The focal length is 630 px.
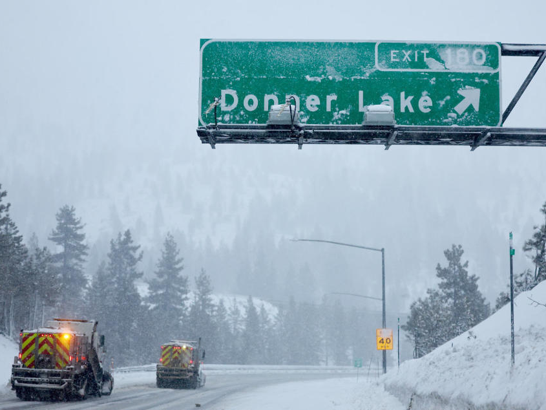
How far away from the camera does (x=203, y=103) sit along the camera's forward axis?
15124 millimetres

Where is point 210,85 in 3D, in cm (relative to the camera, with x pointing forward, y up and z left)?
(1515, 288, 152)

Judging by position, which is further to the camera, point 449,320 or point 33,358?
point 449,320

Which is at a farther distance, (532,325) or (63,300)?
(63,300)

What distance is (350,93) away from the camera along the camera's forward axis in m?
15.1

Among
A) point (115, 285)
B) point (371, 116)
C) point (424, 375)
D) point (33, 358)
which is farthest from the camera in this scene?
point (115, 285)

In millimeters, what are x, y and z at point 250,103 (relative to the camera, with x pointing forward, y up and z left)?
(15101, 2439, 545)

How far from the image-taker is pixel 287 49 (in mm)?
15320

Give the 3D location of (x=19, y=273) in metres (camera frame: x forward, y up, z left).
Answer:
(52.02, -5.71, 21.04)

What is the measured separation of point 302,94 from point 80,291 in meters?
69.3

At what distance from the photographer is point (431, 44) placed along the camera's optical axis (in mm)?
15299

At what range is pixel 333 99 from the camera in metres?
15.1

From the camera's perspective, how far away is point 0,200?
159 ft

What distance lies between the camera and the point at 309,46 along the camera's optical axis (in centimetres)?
1532

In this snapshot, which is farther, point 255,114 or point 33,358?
point 33,358

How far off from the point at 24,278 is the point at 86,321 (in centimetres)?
3143

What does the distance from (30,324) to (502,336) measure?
4866 centimetres

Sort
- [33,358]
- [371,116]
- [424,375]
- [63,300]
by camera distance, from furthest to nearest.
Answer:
1. [63,300]
2. [33,358]
3. [424,375]
4. [371,116]

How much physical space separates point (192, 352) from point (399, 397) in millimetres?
16225

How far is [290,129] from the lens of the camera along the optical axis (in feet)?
48.4

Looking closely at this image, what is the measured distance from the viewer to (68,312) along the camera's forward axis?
66.7m

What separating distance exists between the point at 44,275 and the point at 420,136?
4820 centimetres

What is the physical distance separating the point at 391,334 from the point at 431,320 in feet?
85.3
